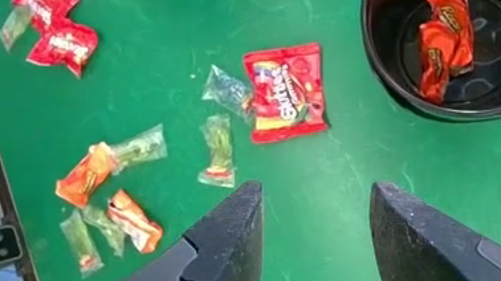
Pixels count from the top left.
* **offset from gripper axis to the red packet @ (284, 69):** Left by 1.2 centimetres; down by 3.9 centimetres
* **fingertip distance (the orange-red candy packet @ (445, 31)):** 31.0 centimetres
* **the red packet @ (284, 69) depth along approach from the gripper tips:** 33.5 centimetres
